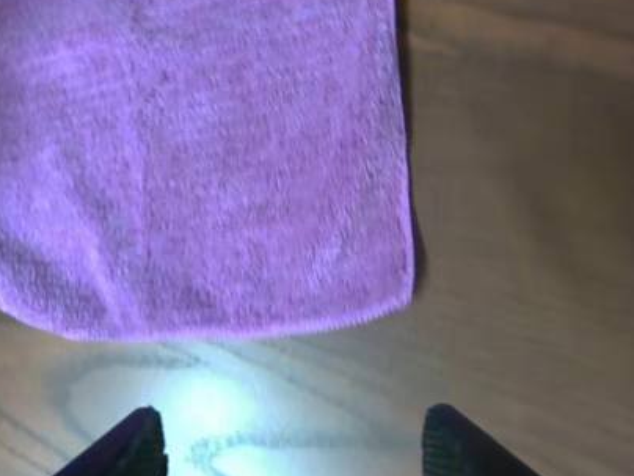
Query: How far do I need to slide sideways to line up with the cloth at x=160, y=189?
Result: 7.0 cm left
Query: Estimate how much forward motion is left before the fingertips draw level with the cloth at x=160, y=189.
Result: roughly 19.6 cm
